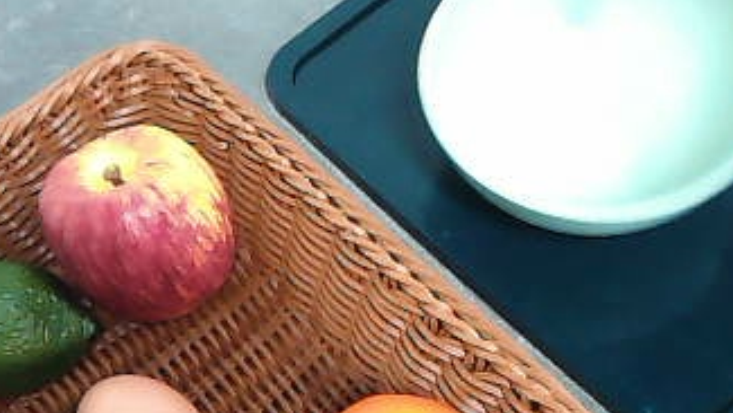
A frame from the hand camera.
The estimated width of the red apple seen at (x=138, y=226) is 6.8 centimetres.
The z-distance from the camera to the bowl seen at (x=603, y=91) is 45.2 centimetres.
In this image, the depth of the basket seen at (x=332, y=317) is roughly 41.0 centimetres.
Looking through the camera, the red apple seen at (x=138, y=226) is about 37.3 centimetres away.
